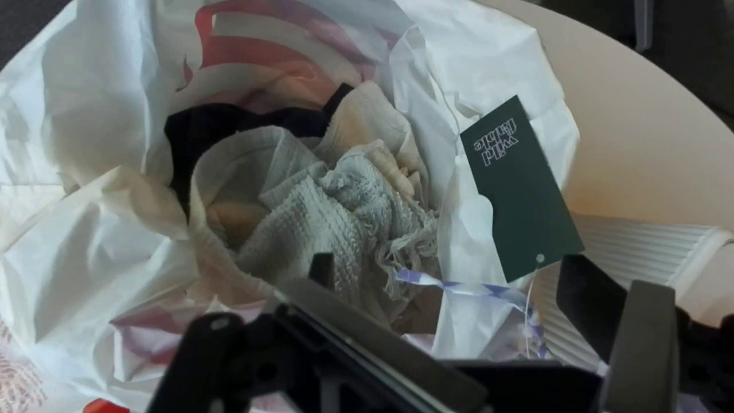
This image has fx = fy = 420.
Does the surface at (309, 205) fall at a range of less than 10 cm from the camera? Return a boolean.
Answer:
false
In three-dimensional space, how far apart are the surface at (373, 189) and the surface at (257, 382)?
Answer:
approx. 20.2 cm
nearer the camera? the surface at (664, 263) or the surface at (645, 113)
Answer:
the surface at (664, 263)
